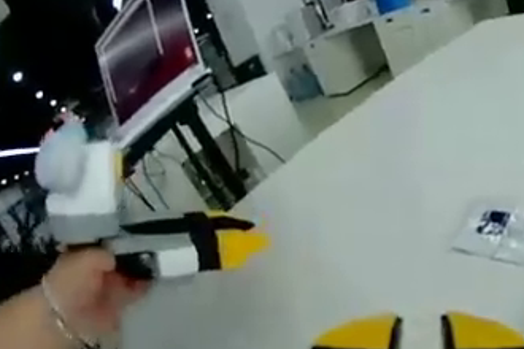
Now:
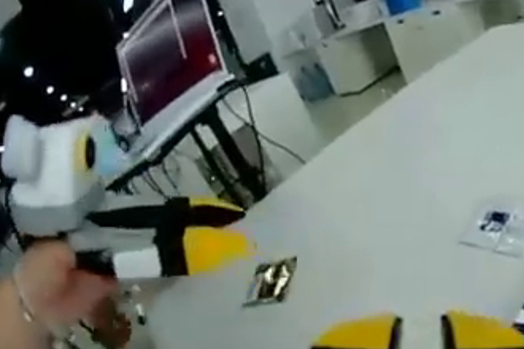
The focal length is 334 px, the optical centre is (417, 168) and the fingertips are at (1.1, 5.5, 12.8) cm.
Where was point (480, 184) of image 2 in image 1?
[474, 183]
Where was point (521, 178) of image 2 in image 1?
[520, 176]
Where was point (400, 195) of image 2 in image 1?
[385, 194]
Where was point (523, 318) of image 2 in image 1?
out of view
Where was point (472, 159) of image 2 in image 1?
[465, 152]
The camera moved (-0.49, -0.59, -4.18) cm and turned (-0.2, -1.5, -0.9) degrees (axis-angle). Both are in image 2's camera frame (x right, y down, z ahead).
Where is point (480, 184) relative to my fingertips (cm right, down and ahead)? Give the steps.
Match in image 1: (474, 183)
Lens distortion: small
Corrected for the turn = (474, 183) rotated by (0.2, 1.5, 0.9) degrees = (483, 183)
Shift in x = 483 - 480 = 3 px, too small to triangulate
Depth by eye ≈ 33.5 cm
Right of the camera = (x - centre x) · depth / focal length = (480 - 417) · 33.5 / 334 = 6.3 cm
Down from the camera = (y - centre y) · depth / focal length = (184 - 168) · 33.5 / 334 = 1.6 cm
From the fingertips = (right, down, depth) - fingertips = (6.3, 1.6, 33.5) - (1.1, 5.5, 12.8) = (5.2, -3.9, 20.7) cm
Between the fingers? no
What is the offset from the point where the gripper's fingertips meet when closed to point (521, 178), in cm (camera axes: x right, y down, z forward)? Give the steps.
Match in image 1: (520, 176)
Lens distortion: too large to triangulate
Depth by eye ≈ 32.1 cm
Right of the camera ≈ 10.4 cm
Down from the camera ≈ 1.0 cm
From the fingertips = (right, down, depth) - fingertips = (10.4, 1.0, 32.1) - (1.1, 5.5, 12.8) = (9.3, -4.5, 19.3) cm
Between the fingers? no
